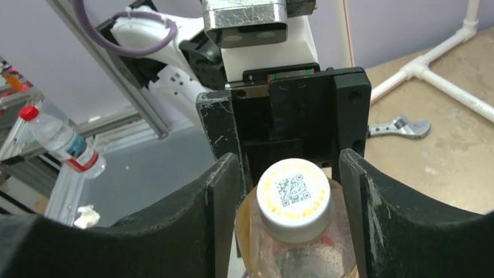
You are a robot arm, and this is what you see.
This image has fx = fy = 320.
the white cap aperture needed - 2.9 centimeters
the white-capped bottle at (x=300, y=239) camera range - 12.9 centimeters
